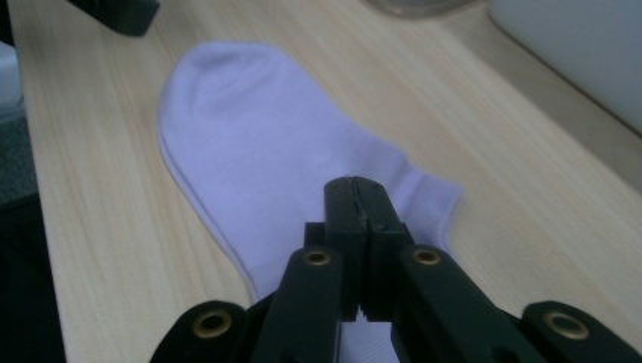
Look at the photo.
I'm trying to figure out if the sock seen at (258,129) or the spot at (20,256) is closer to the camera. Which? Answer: the sock seen at (258,129)
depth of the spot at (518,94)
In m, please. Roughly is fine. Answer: 0.18 m
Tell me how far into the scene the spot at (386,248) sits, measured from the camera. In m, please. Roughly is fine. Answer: 0.07 m
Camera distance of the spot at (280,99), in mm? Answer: 179 mm
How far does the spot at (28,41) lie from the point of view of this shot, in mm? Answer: 202 mm
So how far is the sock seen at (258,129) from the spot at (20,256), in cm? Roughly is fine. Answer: 22 cm
